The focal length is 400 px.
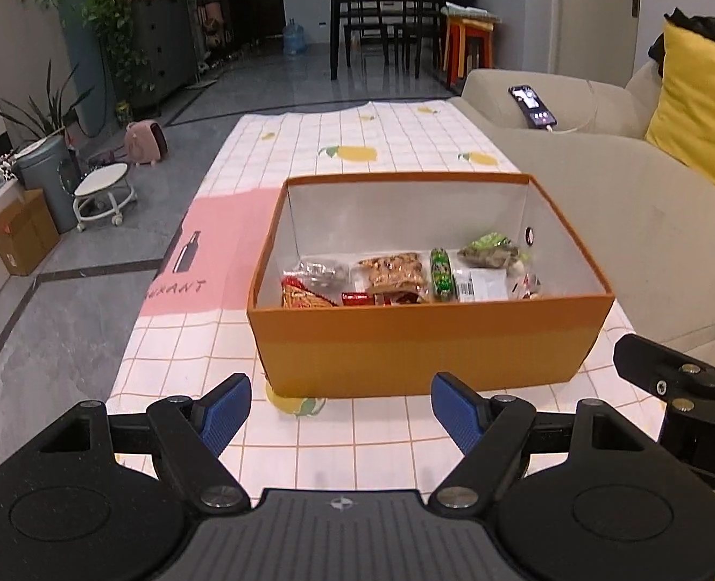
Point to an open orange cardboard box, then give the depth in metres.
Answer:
(425, 344), 0.307 metres

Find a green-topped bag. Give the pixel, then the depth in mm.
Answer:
(493, 251), 450 mm

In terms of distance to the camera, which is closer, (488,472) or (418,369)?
(488,472)

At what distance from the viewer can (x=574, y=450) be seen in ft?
0.229

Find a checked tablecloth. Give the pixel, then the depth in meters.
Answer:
(339, 140), 0.825 meters

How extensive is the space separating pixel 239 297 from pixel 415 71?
345.0 cm

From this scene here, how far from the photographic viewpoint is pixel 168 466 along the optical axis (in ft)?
0.224

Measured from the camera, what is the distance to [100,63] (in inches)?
82.81

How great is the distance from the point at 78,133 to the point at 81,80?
0.377m

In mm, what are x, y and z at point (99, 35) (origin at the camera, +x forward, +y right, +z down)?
(1958, -1795, -1801)

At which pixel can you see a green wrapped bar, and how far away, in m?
(440, 269), 0.446 m

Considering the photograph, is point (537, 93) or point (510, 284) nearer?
point (510, 284)

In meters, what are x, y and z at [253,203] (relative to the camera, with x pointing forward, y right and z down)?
(0.631, -0.169, -0.142)

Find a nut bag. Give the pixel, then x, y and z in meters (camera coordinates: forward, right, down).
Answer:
(394, 273), at (0.450, 0.042, -0.020)

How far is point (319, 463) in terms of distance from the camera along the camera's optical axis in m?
0.312

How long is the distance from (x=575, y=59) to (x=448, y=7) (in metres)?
0.944

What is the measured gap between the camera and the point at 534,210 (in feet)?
1.430

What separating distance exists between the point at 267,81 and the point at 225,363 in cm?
343.3

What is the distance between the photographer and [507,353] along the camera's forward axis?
318 millimetres

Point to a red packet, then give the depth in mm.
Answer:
(304, 296), 380 mm

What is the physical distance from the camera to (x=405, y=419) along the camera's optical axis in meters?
0.342

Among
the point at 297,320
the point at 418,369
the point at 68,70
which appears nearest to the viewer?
the point at 297,320

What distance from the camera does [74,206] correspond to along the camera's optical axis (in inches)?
52.19
